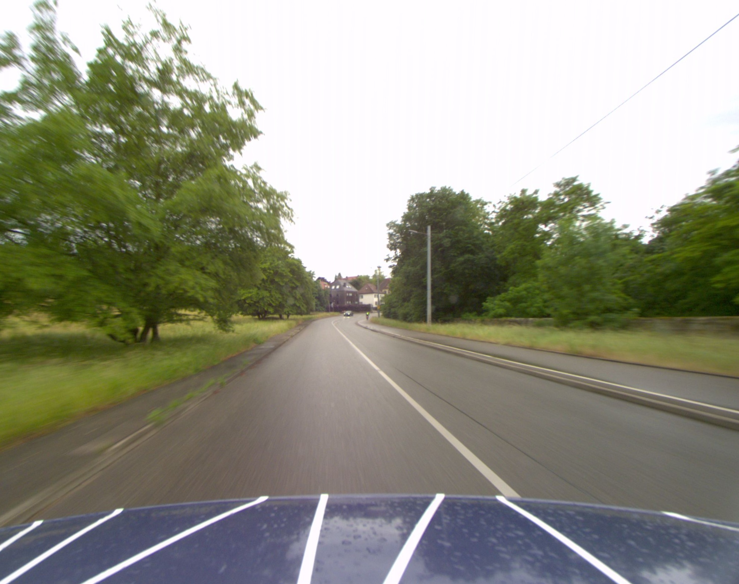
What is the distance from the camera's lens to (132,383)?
20.8 ft

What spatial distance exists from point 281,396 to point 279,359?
20.9 ft

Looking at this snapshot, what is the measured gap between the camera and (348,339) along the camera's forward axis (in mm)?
23548

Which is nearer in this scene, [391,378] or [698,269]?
[391,378]

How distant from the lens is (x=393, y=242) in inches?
1523

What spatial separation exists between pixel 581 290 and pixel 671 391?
41.2ft

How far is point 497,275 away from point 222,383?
32360 mm

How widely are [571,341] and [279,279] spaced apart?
36.7 metres

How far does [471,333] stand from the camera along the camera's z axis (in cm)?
2194

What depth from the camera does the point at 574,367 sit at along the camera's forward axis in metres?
10.3

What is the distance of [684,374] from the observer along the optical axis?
340 inches

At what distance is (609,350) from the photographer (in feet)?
38.1

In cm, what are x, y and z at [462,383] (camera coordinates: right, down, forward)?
(217, 224, 851)

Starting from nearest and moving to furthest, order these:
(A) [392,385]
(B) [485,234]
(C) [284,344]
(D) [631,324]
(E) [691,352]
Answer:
(A) [392,385]
(E) [691,352]
(D) [631,324]
(C) [284,344]
(B) [485,234]

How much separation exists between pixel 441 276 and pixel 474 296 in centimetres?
462

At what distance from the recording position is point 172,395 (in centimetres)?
664

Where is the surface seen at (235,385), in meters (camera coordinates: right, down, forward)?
(-3.45, 2.37, 8.17)

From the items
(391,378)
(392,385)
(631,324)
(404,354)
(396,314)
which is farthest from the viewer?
(396,314)

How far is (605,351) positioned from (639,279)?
2464 centimetres

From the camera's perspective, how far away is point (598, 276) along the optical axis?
1758 cm

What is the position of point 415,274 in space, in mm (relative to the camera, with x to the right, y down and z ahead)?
(4194, -1631, 34901)

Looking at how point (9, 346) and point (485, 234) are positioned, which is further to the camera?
point (485, 234)

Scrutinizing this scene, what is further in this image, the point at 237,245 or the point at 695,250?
the point at 695,250
